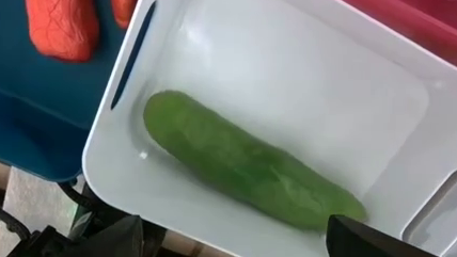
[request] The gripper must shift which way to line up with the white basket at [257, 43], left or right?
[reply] right
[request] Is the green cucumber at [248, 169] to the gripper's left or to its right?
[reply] right
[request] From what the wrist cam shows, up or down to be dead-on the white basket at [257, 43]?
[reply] up
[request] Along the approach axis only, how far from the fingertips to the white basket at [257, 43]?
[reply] 14 cm
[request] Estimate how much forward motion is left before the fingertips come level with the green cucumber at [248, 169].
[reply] 10 cm
